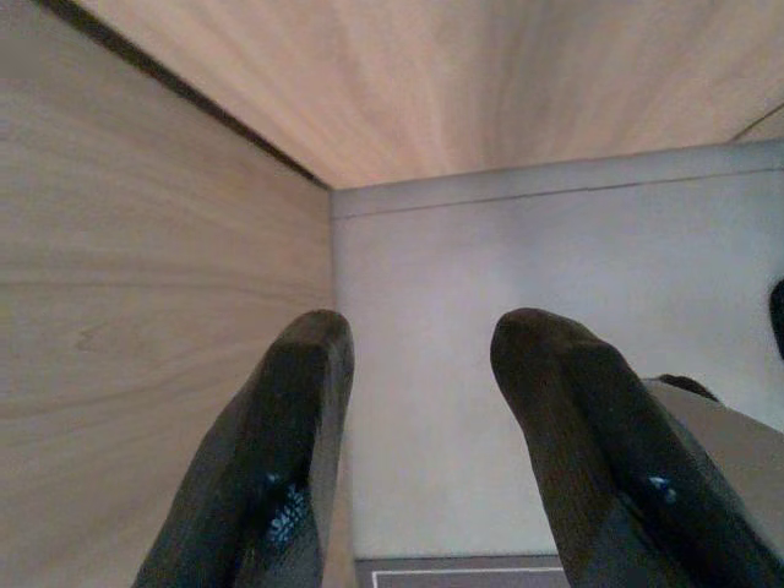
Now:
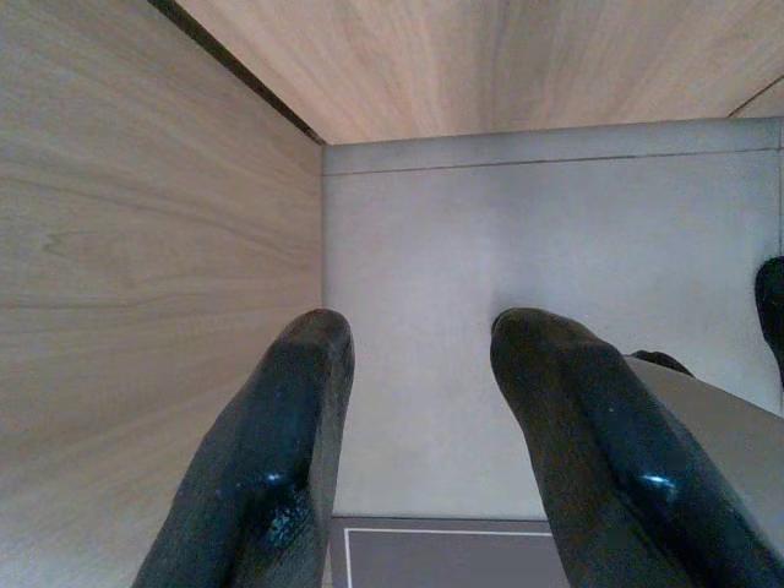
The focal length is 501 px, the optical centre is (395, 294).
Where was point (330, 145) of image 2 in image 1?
[337, 189]
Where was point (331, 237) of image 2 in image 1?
[341, 278]
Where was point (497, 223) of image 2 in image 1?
[506, 256]
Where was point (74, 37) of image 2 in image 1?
[94, 132]
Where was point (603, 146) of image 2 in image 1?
[606, 174]
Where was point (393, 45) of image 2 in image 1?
[399, 102]
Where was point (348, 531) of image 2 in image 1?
[376, 574]
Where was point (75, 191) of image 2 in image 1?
[101, 283]
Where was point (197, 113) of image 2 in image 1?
[210, 182]
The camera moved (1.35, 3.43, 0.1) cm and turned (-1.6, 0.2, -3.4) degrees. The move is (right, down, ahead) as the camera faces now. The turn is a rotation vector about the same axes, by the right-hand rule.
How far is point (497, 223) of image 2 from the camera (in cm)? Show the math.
In image 1: (506, 256)
Lens distortion: small
Without the rotation = (506, 256) rotated by (1.6, -0.2, 3.4) degrees = (507, 249)
Shift in y = 249 − 223 = 26 px
Pixels from centre = 249 − 294 = -45 px
Depth = (focal length × move down − pixels from centre × move ahead) / shift = (501 × 3.43 − (-45) × 0.1) / 26 = (1718.43 − (-4.5)) / 26 = 1722.93 / 26 = 66.3 cm
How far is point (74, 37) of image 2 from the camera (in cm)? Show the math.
In image 1: (94, 132)
Lens distortion: small
Without the rotation = (94, 132) rotated by (1.6, -0.2, 3.4) degrees = (99, 98)
Shift in y = 98 − 37 = 61 px
Pixels from centre = 98 − 294 = -196 px
Depth = (focal length × move down − pixels from centre × move ahead) / shift = (501 × 3.43 − (-196) × 0.1) / 61 = (1718.43 − (-19.6)) / 61 = 1738.03 / 61 = 28.5 cm
